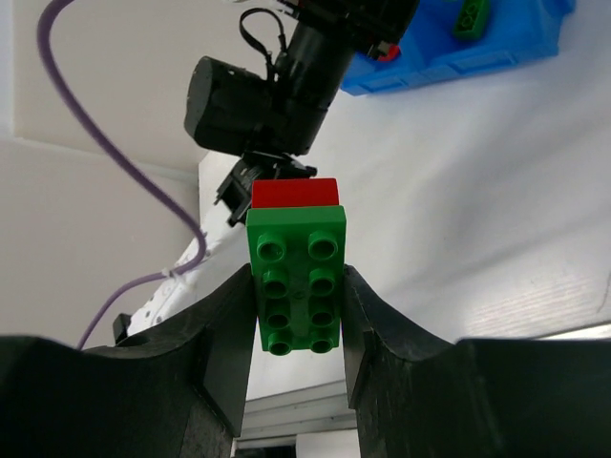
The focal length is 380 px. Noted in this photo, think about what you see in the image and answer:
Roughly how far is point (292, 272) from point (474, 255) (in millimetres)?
373

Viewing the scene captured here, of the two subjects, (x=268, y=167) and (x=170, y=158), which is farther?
(x=170, y=158)

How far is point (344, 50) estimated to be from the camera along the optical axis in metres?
0.304

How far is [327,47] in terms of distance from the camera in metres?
0.300

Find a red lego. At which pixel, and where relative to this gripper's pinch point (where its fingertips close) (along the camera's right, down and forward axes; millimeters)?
(294,191), offset (-1, -32, -15)

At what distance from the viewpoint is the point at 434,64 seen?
0.463 meters

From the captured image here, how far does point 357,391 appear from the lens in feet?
0.296

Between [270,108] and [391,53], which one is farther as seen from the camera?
[391,53]

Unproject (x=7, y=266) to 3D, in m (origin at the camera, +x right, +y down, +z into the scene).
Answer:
(-0.667, 0.088, 0.805)

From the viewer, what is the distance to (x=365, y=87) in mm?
574

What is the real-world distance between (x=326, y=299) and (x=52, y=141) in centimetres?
111.6

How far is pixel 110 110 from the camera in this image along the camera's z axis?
0.911m

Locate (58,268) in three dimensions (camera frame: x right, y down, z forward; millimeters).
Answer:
(-595, 99, 864)

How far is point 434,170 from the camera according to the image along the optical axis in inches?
19.83

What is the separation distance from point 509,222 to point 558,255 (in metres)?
0.061

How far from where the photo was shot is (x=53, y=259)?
867mm

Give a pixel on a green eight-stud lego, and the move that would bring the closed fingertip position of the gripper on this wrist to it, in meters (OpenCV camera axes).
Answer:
(297, 272), offset (0.000, -0.003, -0.020)

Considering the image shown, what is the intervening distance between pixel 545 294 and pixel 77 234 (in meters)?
0.988

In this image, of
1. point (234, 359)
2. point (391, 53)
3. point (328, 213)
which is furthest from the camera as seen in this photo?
point (391, 53)
